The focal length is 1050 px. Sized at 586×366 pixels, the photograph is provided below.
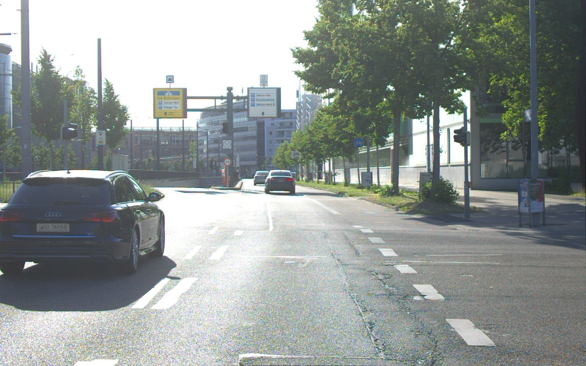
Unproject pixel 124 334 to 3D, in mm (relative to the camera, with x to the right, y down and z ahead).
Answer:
(-1509, 1397, 9475)

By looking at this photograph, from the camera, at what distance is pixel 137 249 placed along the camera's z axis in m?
13.3

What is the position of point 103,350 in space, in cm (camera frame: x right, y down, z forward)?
(-158, 143, 880)

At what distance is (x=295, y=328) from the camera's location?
987cm

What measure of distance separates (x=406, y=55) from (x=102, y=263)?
28710 millimetres

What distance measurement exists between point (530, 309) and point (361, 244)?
9082 mm

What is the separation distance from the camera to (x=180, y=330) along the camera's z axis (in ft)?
32.1

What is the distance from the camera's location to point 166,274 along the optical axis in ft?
47.4

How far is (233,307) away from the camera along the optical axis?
1135 centimetres

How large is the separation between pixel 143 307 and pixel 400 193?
3676 centimetres

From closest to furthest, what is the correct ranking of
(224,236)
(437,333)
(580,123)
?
(437,333) < (224,236) < (580,123)

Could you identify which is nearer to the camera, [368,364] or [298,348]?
[368,364]

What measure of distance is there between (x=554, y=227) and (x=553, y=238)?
11.7 ft

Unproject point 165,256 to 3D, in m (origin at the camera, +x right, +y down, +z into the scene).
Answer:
(-2.01, 1.23, 16.74)

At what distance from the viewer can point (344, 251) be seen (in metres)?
19.0

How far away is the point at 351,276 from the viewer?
14684 mm

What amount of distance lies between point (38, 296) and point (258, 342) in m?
4.01

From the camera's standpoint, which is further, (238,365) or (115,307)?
(115,307)

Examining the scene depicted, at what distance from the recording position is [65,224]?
1291cm

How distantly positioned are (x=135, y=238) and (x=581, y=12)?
3730 cm

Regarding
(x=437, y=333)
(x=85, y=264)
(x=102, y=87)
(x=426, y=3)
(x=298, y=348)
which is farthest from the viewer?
(x=102, y=87)

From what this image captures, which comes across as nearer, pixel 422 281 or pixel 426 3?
pixel 422 281

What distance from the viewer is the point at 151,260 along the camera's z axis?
16680mm
